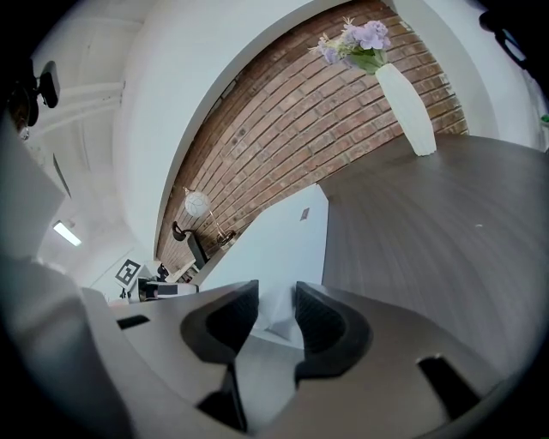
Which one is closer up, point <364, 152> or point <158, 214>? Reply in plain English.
Checking point <364, 152> against point <158, 214>, the one with less depth is point <364, 152>.
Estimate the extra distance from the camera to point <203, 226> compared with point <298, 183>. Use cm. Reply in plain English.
The front-to-back separation from point <298, 183> back to point <203, 226> is 51.4 centimetres.
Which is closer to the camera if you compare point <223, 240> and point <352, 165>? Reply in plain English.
Of point <223, 240> and point <352, 165>, the lower depth value goes to point <352, 165>.
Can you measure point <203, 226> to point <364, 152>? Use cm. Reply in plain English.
Point <203, 226> and point <364, 152> are 136.1 centimetres apart.
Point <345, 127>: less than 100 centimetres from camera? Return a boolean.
true
